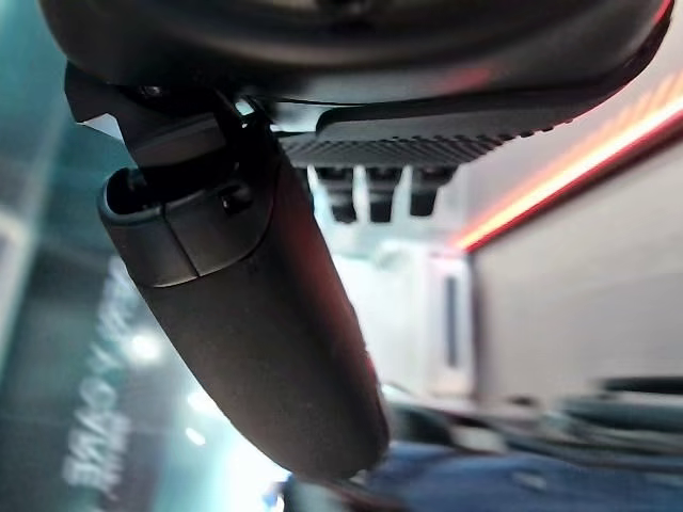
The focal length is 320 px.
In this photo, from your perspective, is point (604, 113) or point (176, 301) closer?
point (176, 301)

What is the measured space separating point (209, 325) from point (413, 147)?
0.193ft

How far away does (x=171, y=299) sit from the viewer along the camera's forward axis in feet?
0.204

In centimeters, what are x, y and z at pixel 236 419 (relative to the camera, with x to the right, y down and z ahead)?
(-2.5, 3.7, 7.7)

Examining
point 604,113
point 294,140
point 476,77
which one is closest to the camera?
point 476,77

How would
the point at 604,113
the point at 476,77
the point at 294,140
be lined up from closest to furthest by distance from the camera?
the point at 476,77 < the point at 294,140 < the point at 604,113

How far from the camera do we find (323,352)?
0.232 ft

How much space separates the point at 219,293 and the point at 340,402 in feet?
0.131

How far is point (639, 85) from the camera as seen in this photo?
546mm

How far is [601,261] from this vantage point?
0.777 m

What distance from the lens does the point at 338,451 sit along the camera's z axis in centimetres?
8.5

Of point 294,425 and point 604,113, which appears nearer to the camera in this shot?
point 294,425

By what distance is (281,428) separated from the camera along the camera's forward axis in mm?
79

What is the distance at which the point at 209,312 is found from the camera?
6.3 centimetres

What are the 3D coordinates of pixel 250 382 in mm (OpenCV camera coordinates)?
(-20, 26, 71)

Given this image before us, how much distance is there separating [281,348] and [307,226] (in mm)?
26

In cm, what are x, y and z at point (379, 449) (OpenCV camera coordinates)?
(1.1, 5.2, 9.1)

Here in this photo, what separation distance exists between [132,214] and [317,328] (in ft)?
0.131

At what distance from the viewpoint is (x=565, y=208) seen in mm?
892

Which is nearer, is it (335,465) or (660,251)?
(335,465)

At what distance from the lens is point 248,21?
0.043m

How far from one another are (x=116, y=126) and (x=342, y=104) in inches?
1.51

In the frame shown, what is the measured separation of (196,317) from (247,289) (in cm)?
1.2
